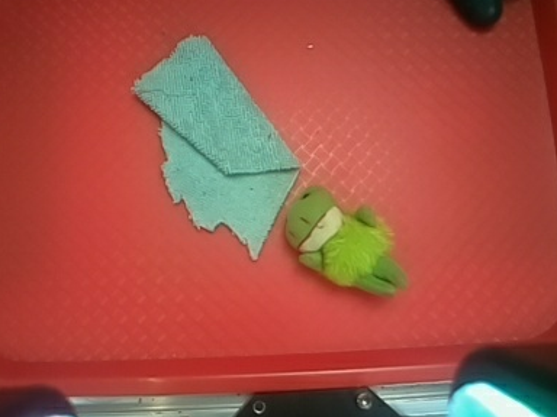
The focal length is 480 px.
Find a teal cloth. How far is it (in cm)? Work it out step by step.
Location: (231, 167)
Edge pixels: (154, 69), (270, 226)
Span in the image = √((270 − 154)² + (226 − 69)²) = 195 px
True span ≈ 12.3 cm
Distance = focal length × true span / span in the image = 480 × 12.3 / 195 = 30.3 cm
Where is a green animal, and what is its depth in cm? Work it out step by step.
Location: (347, 246)
Edge pixels: (287, 218), (398, 265)
Span in the image = √((398 − 287)² + (265 − 218)²) = 121 px
True span ≈ 6.7 cm
Distance = focal length × true span / span in the image = 480 × 6.7 / 121 = 26.6 cm
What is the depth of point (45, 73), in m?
0.30
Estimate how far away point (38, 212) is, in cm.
29.4
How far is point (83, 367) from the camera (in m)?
0.28
